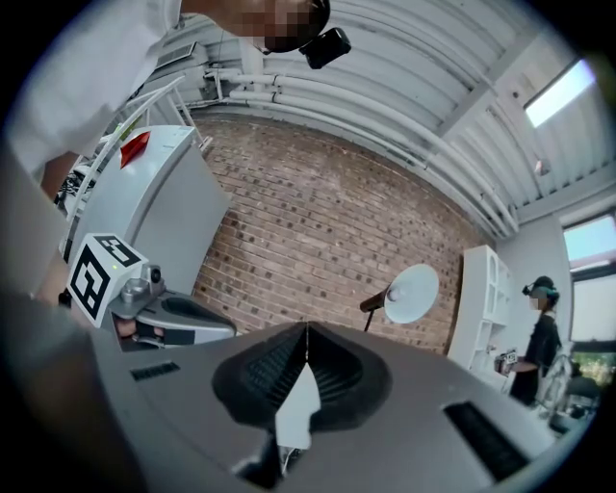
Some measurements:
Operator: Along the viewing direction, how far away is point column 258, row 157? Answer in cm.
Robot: The camera is 103.3 centimetres from point column 258, row 157.
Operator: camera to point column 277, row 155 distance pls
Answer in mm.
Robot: 1056 millimetres from the camera.
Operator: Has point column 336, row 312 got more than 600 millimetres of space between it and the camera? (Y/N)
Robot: Y.
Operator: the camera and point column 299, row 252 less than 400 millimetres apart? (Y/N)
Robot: N.
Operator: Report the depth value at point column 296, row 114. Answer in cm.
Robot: 105.6 centimetres.
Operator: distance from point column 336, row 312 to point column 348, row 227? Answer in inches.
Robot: Estimated: 22.6 inches.
